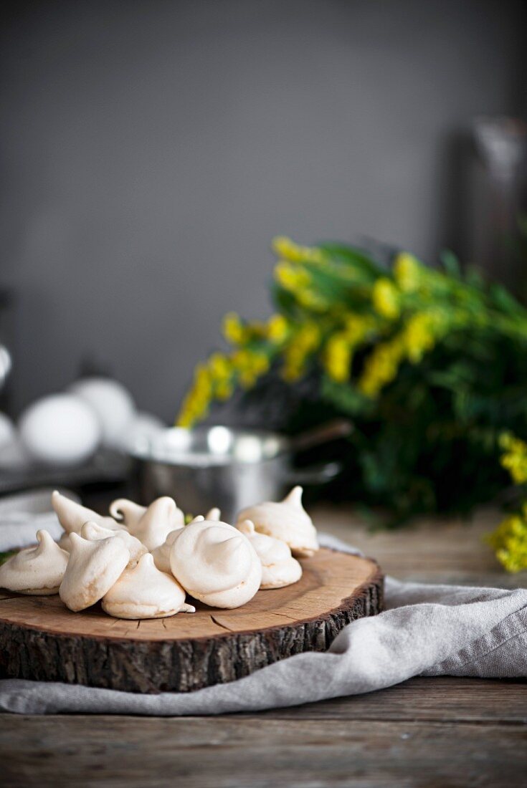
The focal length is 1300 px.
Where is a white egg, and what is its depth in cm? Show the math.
Pixel: (60, 430)
Edges: (19, 425), (100, 435)
Size in the image = sqrt((100 - 19)**2 + (435 - 425)**2) = 82 px
Actual size ~ 5.8 cm
Distance = focal length * actual size / size in the image = 1300 * 5.8 / 82 = 92.0 cm
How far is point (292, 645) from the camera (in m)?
0.607
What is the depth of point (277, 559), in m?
0.640
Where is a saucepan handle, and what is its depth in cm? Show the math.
Pixel: (321, 435)
Edges: (287, 447), (352, 424)
Size in the image = sqrt((352 - 287)**2 + (447 - 424)**2) = 69 px
Actual size ~ 4.7 cm
Distance = focal length * actual size / size in the image = 1300 * 4.7 / 69 = 88.6 cm
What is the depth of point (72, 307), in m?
1.087
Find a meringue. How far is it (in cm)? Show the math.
Pixel: (145, 593)
Edges: (105, 594), (183, 593)
Size in the image = sqrt((183 - 105)**2 + (594 - 593)**2) = 78 px
Actual size ~ 3.7 cm
Distance = focal length * actual size / size in the image = 1300 * 3.7 / 78 = 61.7 cm
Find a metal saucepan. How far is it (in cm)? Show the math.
Pixel: (228, 465)
Edges: (135, 473), (349, 433)
Size in the image = sqrt((349 - 135)**2 + (473 - 433)**2) = 218 px
Actual size ~ 14.5 cm
Distance = focal length * actual size / size in the image = 1300 * 14.5 / 218 = 86.5 cm
